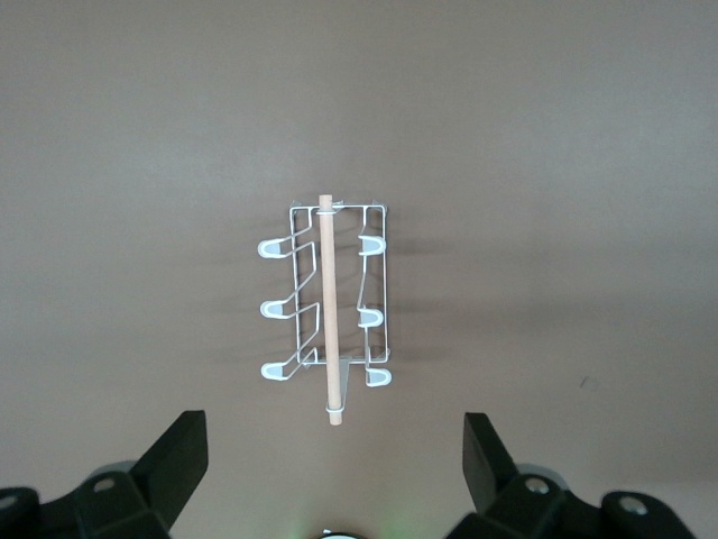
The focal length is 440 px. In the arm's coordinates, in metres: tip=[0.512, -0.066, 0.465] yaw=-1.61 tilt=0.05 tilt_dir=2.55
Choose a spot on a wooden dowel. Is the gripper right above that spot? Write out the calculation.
Wooden dowel: pixel (325, 199)
Going straight down, the gripper lands at: (363, 276)
Offset right in the picture: about -0.032 m
Offset up in the picture: about 0.103 m
Picture right, in the arm's axes = (cos(yaw), sin(yaw)) = (cos(-1.61), sin(-1.61)) = (-0.039, -0.999)
Picture up, in the arm's axes = (-sin(yaw), cos(yaw)) = (0.999, -0.039)
Move = offset right * picture right + offset up * picture up = -0.032 * (-0.039, -0.999) + 0.103 * (0.999, -0.039) = (0.104, 0.028) m
New position = tip + move = (0.512, -0.066) + (0.104, 0.028) = (0.616, -0.038) m
Length of the move = sqrt(0.104^2 + 0.028^2) = 0.108 m
Lined up (within 0.02 m)? 0.108 >= 0.02, so no
